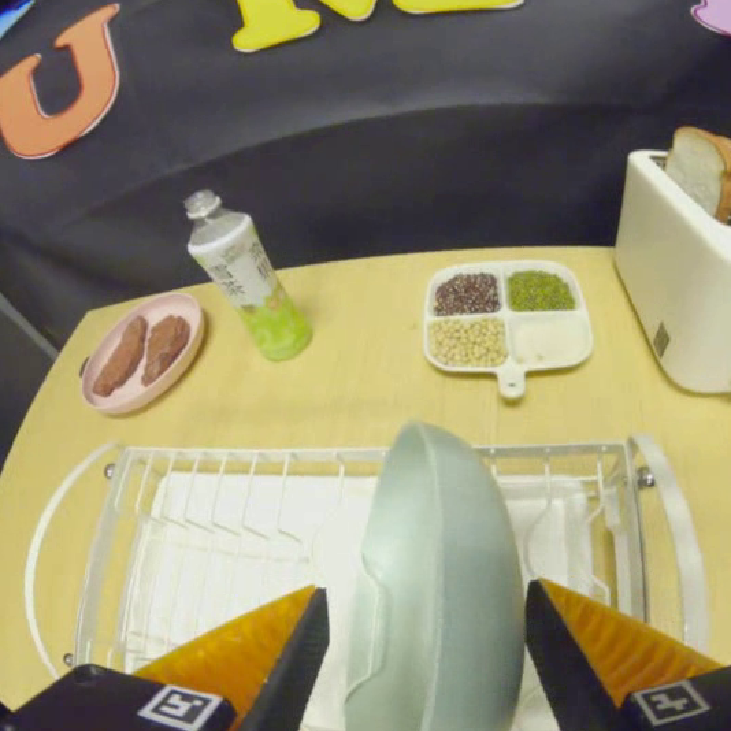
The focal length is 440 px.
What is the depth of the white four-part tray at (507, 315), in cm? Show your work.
True size: about 17.3 cm
Edges: (423, 329), (590, 329)
Size in the image = 590 - 423 = 167 px
Distance from the camera = focal length * true size / size in the image = 440 * 17.3 / 167 = 45.6 cm
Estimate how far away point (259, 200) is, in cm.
50.9
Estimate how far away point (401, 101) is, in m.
0.380
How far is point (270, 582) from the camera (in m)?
0.311
